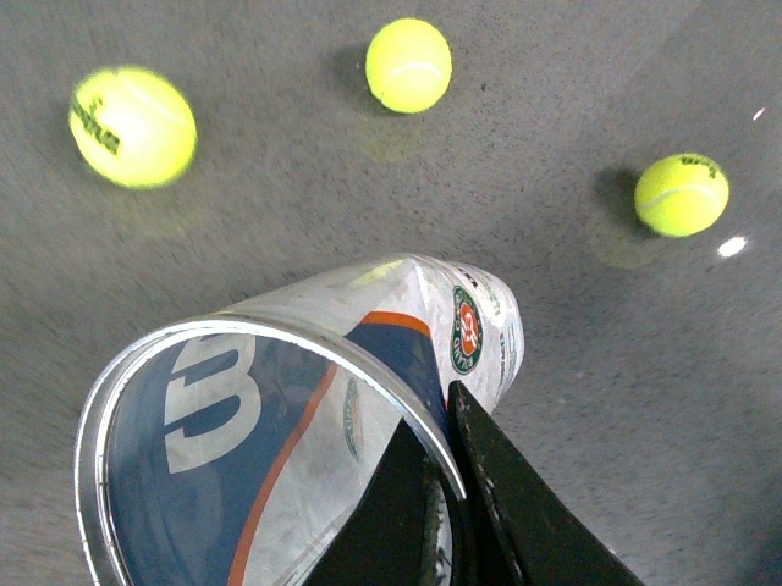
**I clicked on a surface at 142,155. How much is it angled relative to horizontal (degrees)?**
59°

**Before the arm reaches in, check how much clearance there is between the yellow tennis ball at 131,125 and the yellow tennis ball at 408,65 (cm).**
13.4 centimetres

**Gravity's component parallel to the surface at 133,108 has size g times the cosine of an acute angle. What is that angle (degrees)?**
71°

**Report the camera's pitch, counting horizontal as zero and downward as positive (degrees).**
63°

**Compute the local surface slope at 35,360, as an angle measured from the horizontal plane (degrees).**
0°

